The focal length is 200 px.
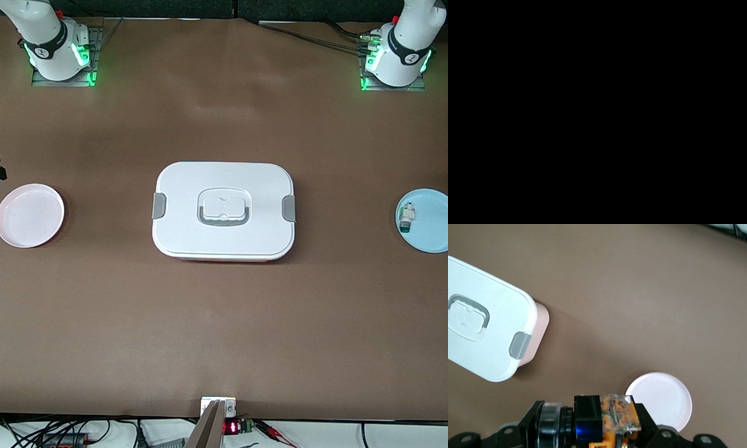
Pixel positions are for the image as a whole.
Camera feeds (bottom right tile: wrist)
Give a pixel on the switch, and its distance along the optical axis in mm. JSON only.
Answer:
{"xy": [616, 414], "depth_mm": 127}

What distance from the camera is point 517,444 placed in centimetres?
10.0

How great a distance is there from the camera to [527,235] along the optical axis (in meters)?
0.631

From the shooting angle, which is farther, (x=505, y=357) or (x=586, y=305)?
(x=586, y=305)

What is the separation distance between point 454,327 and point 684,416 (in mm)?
652

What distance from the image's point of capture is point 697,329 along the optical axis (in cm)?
54.0

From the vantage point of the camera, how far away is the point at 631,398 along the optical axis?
0.144 m

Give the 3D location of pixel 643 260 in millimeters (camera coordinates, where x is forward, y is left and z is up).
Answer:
(563, -130, 215)

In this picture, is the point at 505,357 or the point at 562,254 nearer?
the point at 505,357

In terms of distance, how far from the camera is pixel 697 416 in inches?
21.51

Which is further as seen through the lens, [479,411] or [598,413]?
[479,411]

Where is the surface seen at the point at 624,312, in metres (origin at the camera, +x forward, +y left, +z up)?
(0.578, -0.079, 0.069)

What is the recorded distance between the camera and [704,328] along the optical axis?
1.758ft

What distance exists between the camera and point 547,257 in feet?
2.032

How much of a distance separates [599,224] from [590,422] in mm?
601

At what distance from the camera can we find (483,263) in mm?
664

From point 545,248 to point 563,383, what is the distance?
41.9 centimetres

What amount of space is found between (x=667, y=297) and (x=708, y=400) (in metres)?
0.308
